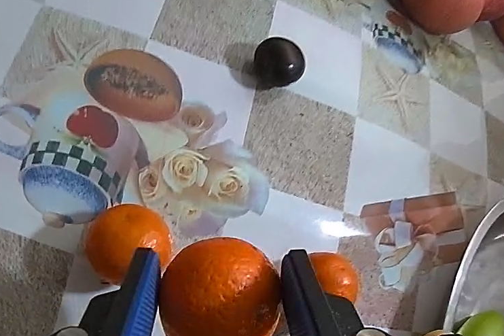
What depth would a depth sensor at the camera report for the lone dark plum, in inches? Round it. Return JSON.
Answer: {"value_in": 9}
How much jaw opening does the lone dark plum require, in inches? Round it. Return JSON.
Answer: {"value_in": 1}
